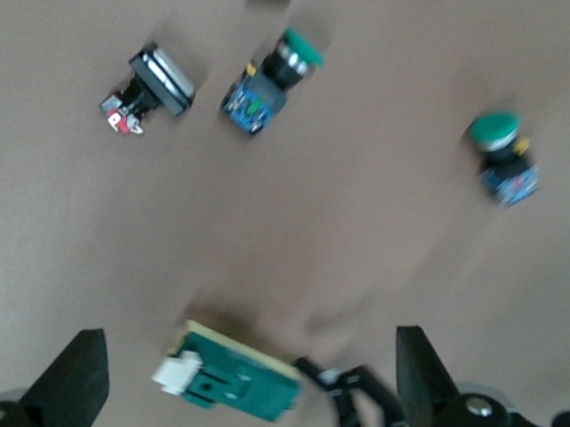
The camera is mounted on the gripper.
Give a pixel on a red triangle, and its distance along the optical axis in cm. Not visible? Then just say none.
none

